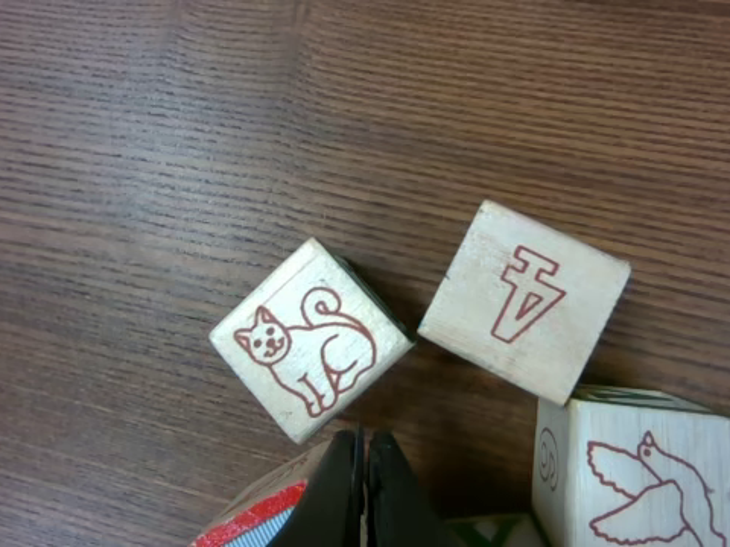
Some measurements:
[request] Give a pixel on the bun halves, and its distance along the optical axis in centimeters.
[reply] This photo doesn't show any bun halves.
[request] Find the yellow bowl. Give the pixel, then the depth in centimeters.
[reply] I don't see any yellow bowl in this image.
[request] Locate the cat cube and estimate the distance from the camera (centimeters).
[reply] x=312, y=348, 10 centimetres
